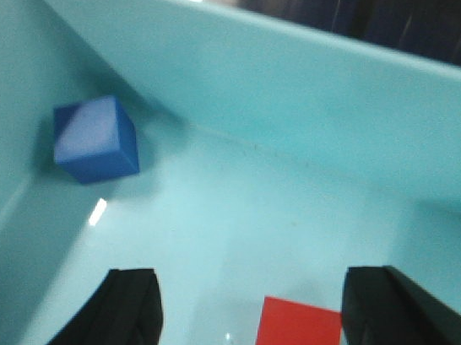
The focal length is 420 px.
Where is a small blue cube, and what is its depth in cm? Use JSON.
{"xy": [94, 130], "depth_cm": 23.0}
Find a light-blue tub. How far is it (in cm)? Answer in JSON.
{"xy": [306, 154], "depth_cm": 24.5}
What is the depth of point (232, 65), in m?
0.197
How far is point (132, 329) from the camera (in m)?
0.089
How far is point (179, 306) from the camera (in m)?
0.229
